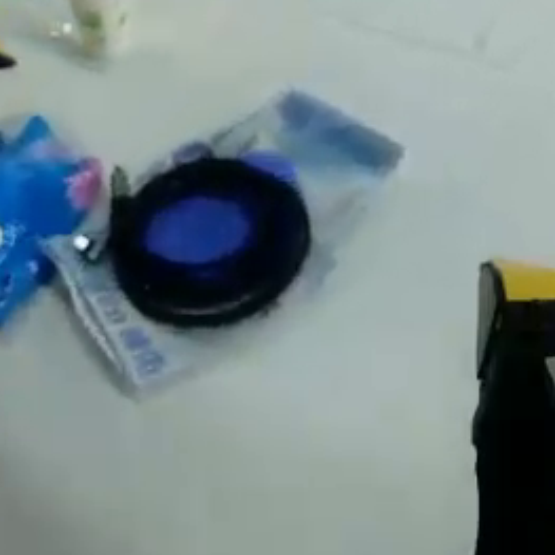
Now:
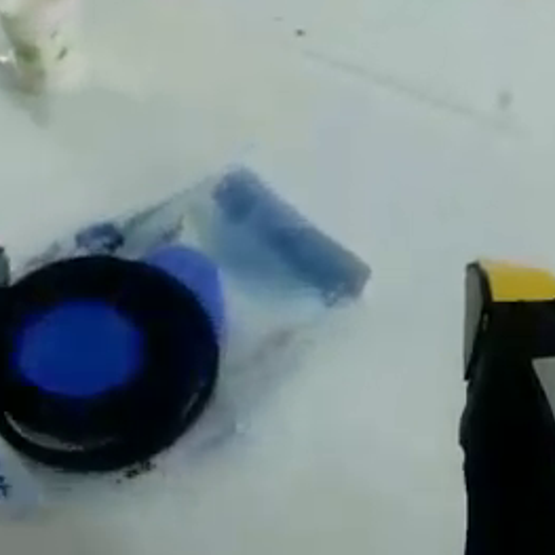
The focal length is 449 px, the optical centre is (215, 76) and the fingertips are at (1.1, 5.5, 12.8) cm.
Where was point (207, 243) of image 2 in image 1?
[280, 146]
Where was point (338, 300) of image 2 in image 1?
[386, 172]
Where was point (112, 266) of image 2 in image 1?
[215, 167]
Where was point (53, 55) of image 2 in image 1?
[115, 23]
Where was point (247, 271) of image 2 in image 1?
[314, 160]
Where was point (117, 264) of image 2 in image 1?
[219, 164]
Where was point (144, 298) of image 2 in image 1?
[244, 187]
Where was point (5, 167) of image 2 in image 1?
[89, 114]
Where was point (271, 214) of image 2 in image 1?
[324, 118]
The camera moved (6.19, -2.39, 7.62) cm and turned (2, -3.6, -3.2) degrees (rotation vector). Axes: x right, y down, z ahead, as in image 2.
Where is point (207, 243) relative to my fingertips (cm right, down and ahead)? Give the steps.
Match in image 1: (280, 146)
Lens distortion: small
Corrected for the turn = (280, 146) rotated by (-2, 3.6, 3.2) degrees = (305, 167)
Parallax in x = 305 - 207 = 98 px
Pixels from centre = 305 - 215 = 90 px
Depth = (focal length * move right - pixels from centre * move ahead) / parallax = (449 * 6.19 - 90 * 7.62) / 98 = (2779.31 - 685.8) / 98 = 2093.51 / 98 = 21.4 cm
Right of the camera ≈ -0.4 cm
Down from the camera ≈ 8.4 cm
From the fingertips = (right, down, depth) - fingertips = (-0.4, 8.4, 21.4) - (1.1, 5.5, 12.8) = (-1.5, 2.9, 8.6) cm
Between the fingers? no
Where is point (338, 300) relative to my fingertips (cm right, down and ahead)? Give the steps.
Match in image 1: (386, 172)
Lens distortion: too large to triangulate
Depth ≈ 17.5 cm
Right of the camera ≈ 5.4 cm
Down from the camera ≈ 9.9 cm
From the fingertips = (right, down, depth) - fingertips = (5.4, 9.9, 17.5) - (1.1, 5.5, 12.8) = (4.3, 4.4, 4.7) cm
Between the fingers? no
